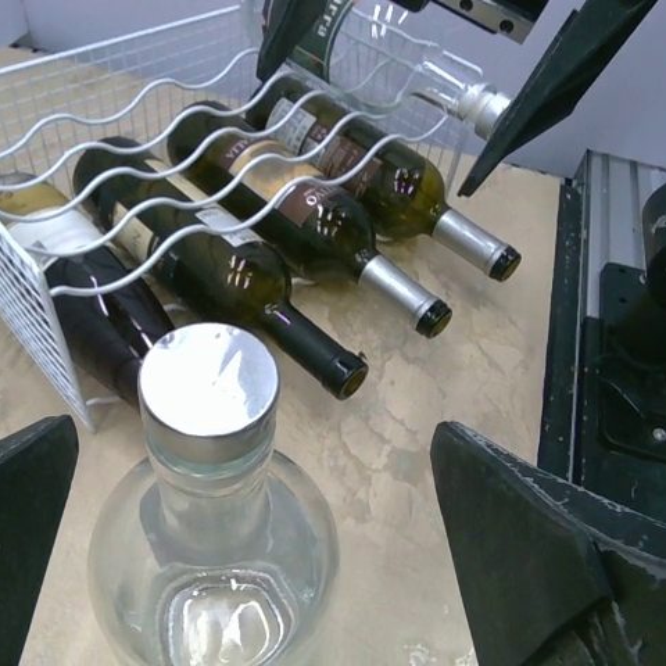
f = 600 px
nearer item, the amber wine bottle seen at (224, 271) vs the silver cap seen at (207, 371): silver cap
breadth of the silver cap seen at (207, 371) (cm): 3
